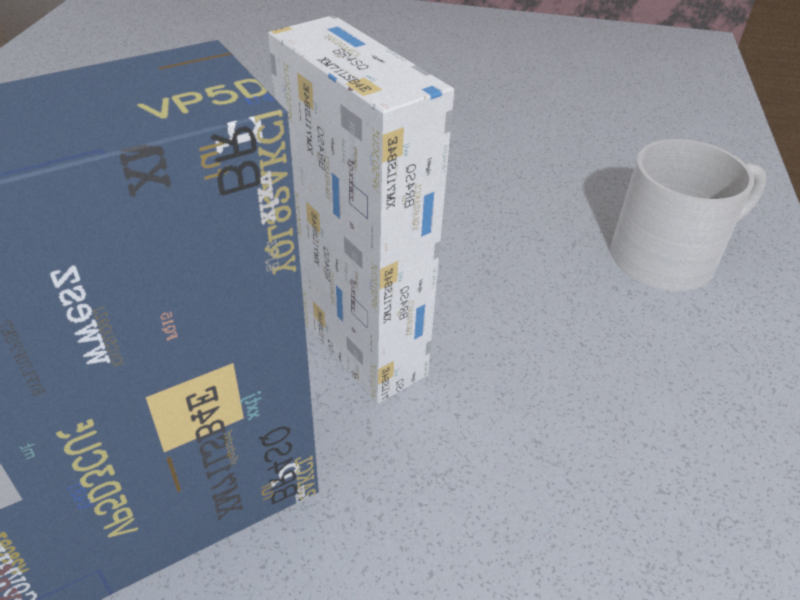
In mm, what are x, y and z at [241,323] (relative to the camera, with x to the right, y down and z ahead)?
(-60, 9, 271)

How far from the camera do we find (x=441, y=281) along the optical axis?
0.502 meters

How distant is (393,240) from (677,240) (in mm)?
229

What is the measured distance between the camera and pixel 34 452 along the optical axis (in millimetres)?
256

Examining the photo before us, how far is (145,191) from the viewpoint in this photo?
0.708 feet

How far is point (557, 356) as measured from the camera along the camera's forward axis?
1.490 feet

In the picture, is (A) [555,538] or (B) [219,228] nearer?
(B) [219,228]

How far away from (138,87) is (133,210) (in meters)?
0.044

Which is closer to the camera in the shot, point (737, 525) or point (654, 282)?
point (737, 525)

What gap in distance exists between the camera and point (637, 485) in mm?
387

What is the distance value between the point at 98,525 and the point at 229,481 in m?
0.057

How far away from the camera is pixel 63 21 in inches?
31.41

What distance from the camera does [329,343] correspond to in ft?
1.458

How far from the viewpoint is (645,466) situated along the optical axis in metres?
0.396

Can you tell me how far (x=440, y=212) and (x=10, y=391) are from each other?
7.98 inches

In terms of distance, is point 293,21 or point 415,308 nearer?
point 415,308

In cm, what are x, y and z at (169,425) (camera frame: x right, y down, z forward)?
(-9.2, 5.0, 28.4)
